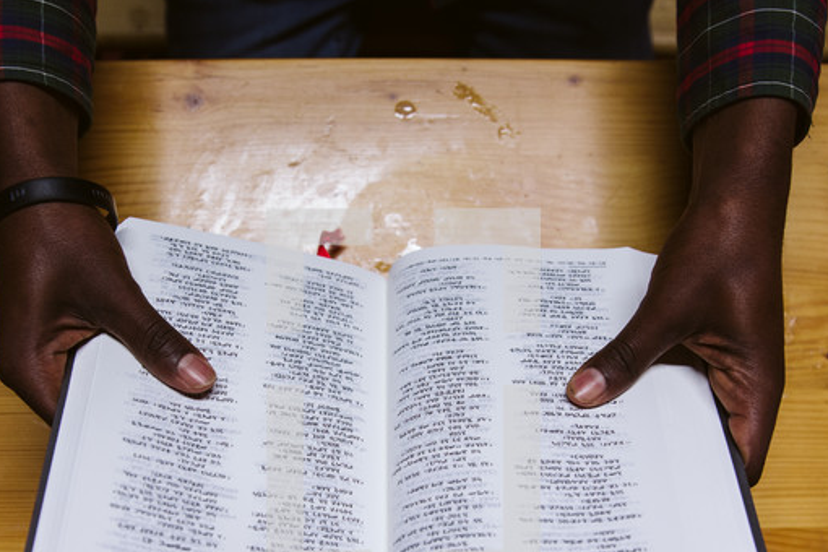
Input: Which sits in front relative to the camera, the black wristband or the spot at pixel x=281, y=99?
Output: The black wristband.
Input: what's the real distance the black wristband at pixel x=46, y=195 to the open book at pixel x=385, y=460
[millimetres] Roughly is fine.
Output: ~193 mm.
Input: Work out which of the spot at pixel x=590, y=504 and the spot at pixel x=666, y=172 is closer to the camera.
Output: The spot at pixel x=590, y=504.
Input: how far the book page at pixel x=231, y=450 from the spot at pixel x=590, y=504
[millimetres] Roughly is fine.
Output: ~147 mm.
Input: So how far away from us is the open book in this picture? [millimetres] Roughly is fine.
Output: ~435 mm.
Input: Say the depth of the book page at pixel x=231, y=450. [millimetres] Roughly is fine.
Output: ~415 mm.
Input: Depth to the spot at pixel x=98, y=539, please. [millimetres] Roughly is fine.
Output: ~378 mm.
